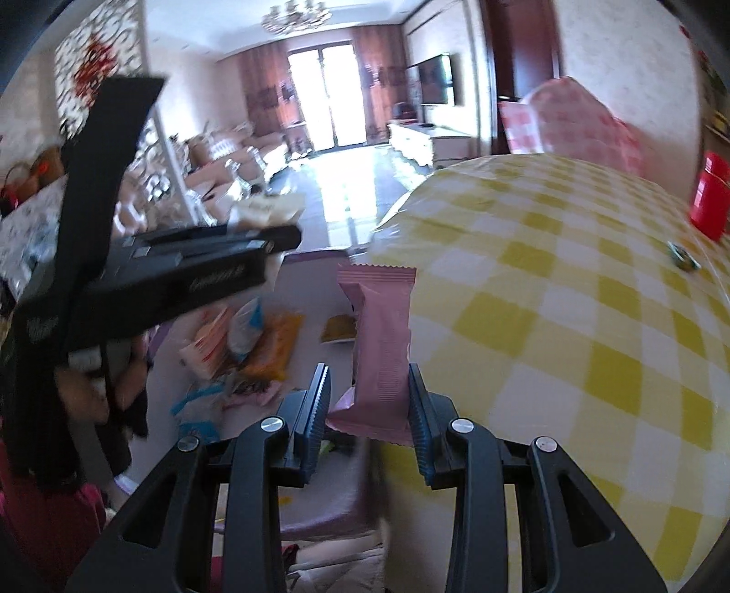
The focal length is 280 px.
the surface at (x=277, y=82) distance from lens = 145.6in
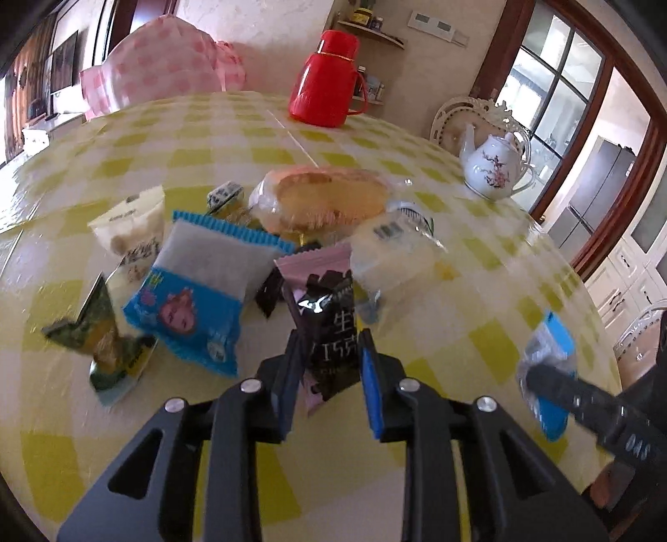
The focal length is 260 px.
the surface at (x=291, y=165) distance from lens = 12.4in
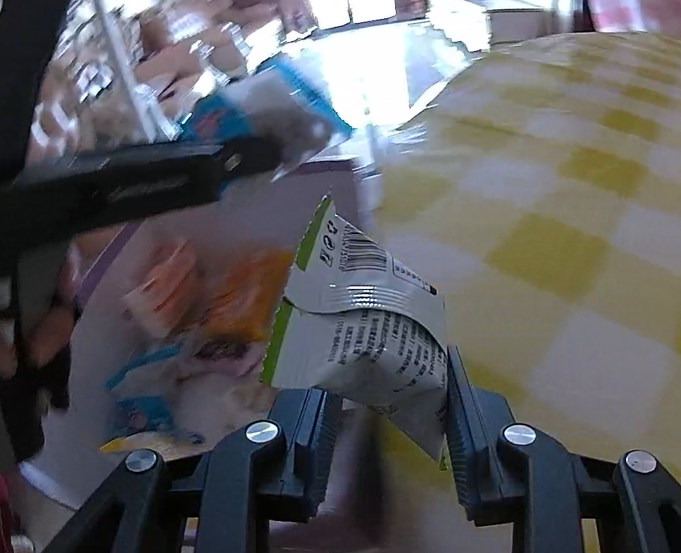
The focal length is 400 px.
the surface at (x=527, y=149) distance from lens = 11.4in
